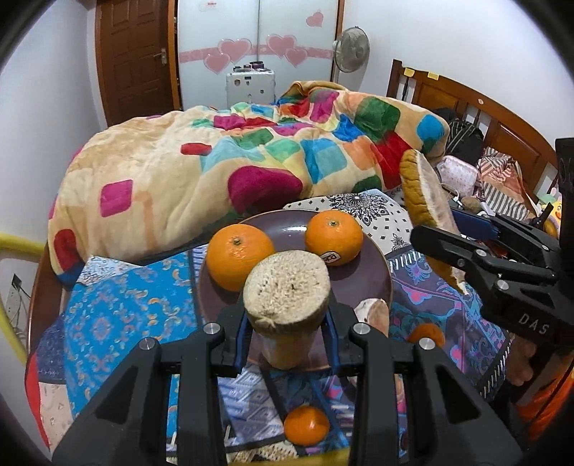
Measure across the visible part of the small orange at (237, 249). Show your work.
Actual size ≈ 6.3 cm
Opposite edges: (212, 278), (258, 228)
Size in pixels = sqrt((258 - 212)^2 + (278 - 228)^2) = 68 px
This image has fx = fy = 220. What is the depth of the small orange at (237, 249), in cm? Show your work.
Distance = focal length * actual size / size in pixels = 220 * 6.3 / 68 = 20.4 cm
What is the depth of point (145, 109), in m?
1.757
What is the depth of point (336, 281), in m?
0.223
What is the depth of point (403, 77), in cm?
113.0
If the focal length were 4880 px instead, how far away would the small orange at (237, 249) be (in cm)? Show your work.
Distance = focal length * actual size / size in pixels = 4880 * 6.3 / 68 = 452.1 cm
